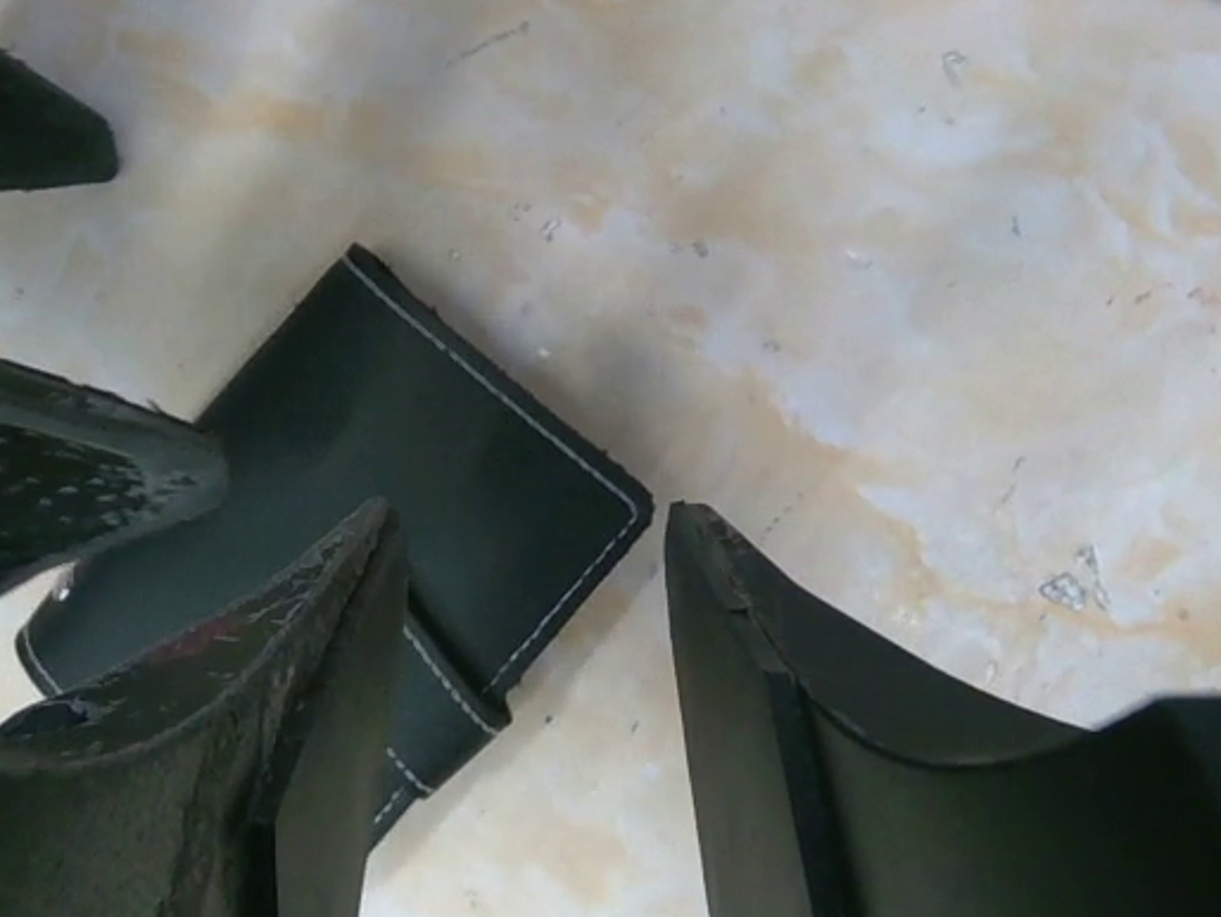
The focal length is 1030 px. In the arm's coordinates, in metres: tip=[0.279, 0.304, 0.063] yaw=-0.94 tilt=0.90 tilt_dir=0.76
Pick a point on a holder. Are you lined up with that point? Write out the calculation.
Holder: at (438, 421)
Going straight down, the gripper lands at: (569, 500)
Gap right in the image ≈ -0.024 m
Gap up in the image ≈ 0.014 m
Image right, in the arm's axes = (cos(yaw), sin(yaw)) = (cos(-0.94), sin(-0.94)) = (0.590, -0.808)
Image up, in the arm's axes = (-sin(yaw), cos(yaw)) = (0.808, 0.590)
Move = gap right × image right + gap up × image up = -0.024 × (0.590, -0.808) + 0.014 × (0.808, 0.590) = (-0.003, 0.028) m
Target = tip + move = (0.279, 0.304) + (-0.003, 0.028) = (0.276, 0.332) m
Length of the move = √((-0.003)² + 0.028²) = 0.028 m
Lined up (within 0.02 m)? 0.028 ≥ 0.02, so no
